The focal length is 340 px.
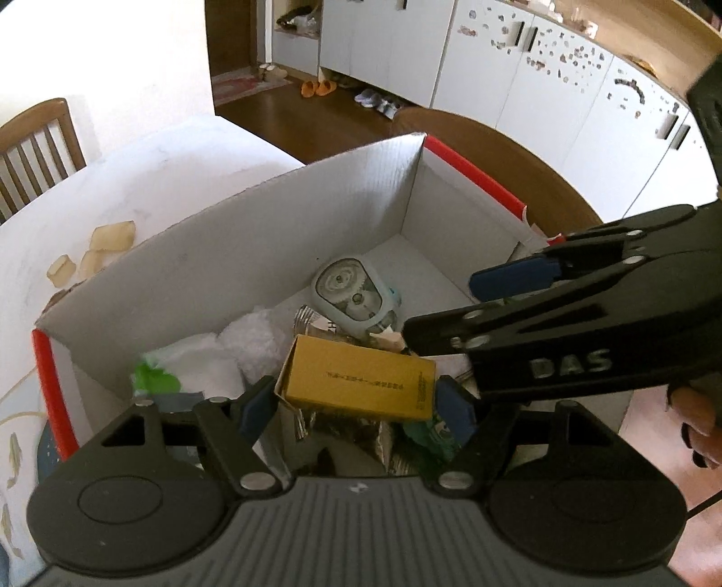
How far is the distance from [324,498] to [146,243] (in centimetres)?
14.6

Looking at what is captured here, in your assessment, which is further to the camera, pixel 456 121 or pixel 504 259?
pixel 456 121

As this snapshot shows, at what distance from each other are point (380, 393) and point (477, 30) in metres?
1.833

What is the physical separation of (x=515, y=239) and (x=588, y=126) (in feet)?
5.035

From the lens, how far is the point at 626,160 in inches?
42.57

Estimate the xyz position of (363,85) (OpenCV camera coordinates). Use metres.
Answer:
(0.048, -1.569, 2.091)

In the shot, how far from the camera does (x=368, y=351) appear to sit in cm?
15.7

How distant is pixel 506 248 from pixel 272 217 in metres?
0.158

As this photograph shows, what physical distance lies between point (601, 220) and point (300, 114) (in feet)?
6.803

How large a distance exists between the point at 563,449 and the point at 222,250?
183 millimetres

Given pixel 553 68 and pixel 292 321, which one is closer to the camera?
pixel 292 321

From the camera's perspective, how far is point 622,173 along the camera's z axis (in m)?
1.129

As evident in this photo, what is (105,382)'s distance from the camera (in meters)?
0.167

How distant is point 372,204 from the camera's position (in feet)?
0.823

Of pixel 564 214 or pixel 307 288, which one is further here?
pixel 564 214

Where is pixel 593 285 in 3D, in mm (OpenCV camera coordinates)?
(68, -5, 81)

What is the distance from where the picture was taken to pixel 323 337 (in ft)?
0.708

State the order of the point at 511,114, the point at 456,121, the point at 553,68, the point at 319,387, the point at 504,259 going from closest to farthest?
the point at 319,387 < the point at 504,259 < the point at 456,121 < the point at 553,68 < the point at 511,114

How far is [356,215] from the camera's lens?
0.247m

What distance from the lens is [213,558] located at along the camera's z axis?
37 millimetres

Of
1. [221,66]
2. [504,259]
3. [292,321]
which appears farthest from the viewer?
[221,66]

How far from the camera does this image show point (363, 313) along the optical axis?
0.217m

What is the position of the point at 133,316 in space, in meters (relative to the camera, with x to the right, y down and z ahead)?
(-0.125, 0.008, 0.159)
